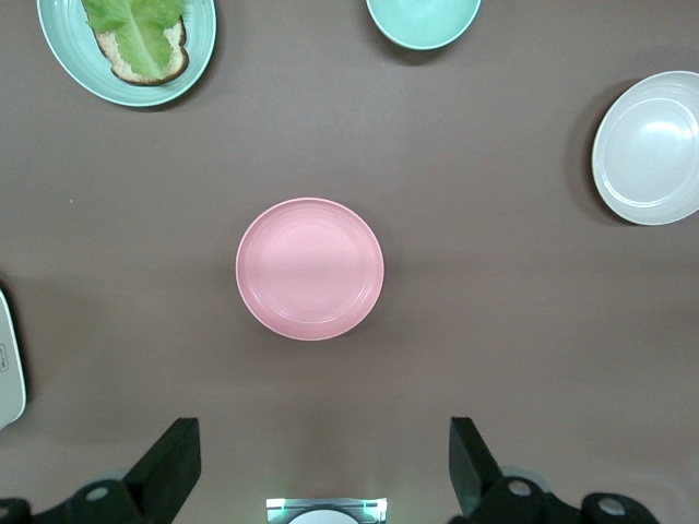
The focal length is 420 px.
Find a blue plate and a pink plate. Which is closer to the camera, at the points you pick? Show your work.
Blue plate: at (418, 24), depth: about 50.3 cm
Pink plate: at (309, 261), depth: about 58.5 cm
Comparison: 50.3 < 58.5
Closer: blue plate
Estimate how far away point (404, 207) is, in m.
0.57
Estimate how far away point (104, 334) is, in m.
0.60
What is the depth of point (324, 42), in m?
0.52
